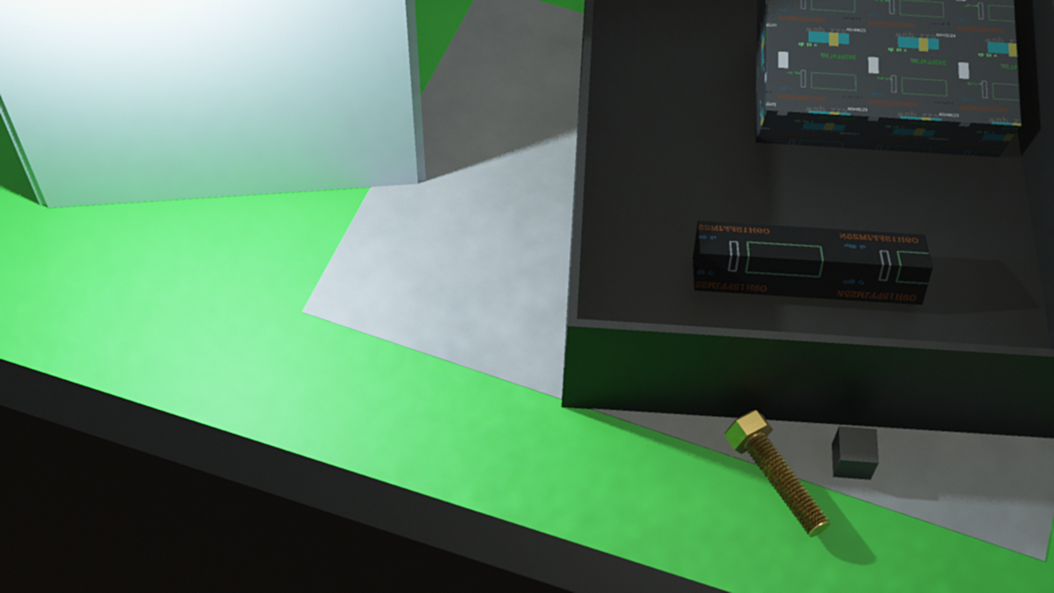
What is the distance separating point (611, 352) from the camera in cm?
108.1

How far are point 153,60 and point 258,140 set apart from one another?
0.395 feet

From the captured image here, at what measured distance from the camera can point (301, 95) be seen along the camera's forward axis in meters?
1.17

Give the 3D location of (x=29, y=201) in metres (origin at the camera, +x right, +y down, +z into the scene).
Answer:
(-0.426, -0.081, 1.256)

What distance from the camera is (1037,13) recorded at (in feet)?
4.20

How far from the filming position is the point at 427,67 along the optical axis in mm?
1349

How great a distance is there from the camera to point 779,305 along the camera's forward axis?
1.21 metres

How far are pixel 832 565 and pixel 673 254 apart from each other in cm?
29.5

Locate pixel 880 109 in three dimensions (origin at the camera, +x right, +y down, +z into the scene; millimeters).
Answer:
(300, -158, 1246)

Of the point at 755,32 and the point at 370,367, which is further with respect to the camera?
the point at 755,32

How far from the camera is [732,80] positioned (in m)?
1.34

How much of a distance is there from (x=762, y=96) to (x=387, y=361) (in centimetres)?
40.1

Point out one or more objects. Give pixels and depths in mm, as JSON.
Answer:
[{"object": "box", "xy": [811, 263], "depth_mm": 1175}, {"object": "bolt", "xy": [776, 469], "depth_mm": 1103}]

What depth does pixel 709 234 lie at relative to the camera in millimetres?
1194

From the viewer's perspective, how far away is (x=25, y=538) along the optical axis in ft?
2.46

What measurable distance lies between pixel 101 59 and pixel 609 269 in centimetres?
43.6

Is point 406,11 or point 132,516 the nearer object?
point 132,516

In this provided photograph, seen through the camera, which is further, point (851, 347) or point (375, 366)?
point (375, 366)
